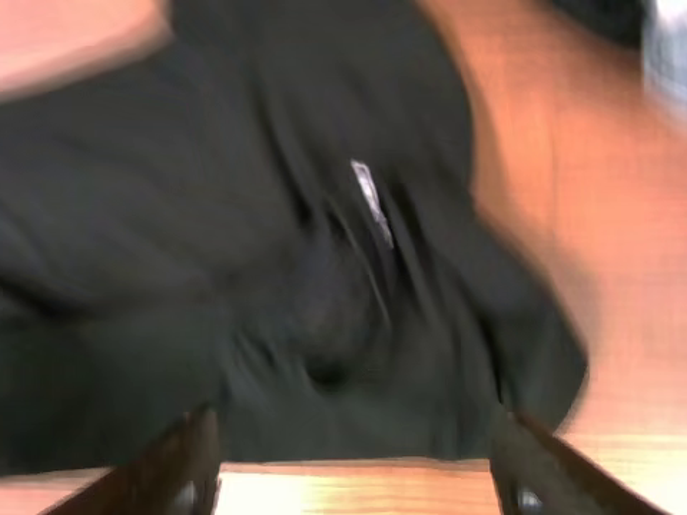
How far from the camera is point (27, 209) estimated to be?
366 mm

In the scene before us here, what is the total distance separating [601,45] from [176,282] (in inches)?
12.71

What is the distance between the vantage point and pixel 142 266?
345 mm

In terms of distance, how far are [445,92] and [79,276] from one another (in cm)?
29.7

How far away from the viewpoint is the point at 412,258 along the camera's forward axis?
0.30 metres

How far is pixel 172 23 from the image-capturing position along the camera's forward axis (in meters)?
0.34

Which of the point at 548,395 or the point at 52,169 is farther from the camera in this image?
the point at 52,169

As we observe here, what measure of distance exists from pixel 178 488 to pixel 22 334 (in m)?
0.37

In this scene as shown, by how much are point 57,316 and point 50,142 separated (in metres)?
0.13

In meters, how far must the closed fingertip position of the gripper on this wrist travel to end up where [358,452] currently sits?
0.24

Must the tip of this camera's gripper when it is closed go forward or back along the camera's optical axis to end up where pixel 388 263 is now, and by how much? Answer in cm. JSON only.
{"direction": "forward", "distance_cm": 21.2}

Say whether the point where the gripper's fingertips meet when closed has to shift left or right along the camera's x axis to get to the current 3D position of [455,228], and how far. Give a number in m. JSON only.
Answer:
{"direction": "right", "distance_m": 0.069}

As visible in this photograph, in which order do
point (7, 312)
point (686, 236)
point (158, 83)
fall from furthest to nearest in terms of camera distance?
point (7, 312), point (158, 83), point (686, 236)

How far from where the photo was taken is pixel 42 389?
36.4 centimetres

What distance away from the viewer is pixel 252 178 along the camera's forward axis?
32.6 centimetres

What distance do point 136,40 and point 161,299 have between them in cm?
19.1

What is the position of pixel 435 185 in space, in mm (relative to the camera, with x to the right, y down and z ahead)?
(61, -47, 300)

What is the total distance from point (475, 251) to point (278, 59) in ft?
0.62

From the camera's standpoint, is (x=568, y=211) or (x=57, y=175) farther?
(x=57, y=175)

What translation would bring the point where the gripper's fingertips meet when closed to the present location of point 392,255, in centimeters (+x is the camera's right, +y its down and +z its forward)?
(2.9, -3.6, 21.2)

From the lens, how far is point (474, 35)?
0.29m

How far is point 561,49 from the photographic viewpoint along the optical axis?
28.2 cm

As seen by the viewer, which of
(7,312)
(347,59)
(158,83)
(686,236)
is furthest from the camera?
(7,312)

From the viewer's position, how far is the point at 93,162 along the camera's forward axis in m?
0.35

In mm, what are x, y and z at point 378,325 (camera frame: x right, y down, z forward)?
(24, 45, 308)

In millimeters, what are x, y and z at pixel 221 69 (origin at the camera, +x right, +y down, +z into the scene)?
(-86, -133, 331)

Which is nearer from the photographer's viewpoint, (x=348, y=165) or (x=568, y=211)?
(x=568, y=211)
